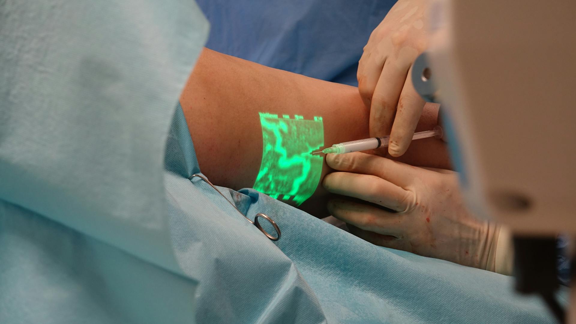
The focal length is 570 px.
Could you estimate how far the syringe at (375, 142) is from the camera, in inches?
20.8

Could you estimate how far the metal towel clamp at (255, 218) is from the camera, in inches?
17.0

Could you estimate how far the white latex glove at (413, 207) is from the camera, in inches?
20.7

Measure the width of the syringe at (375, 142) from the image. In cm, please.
1.0

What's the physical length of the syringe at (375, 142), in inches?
4.7

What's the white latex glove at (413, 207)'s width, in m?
0.081

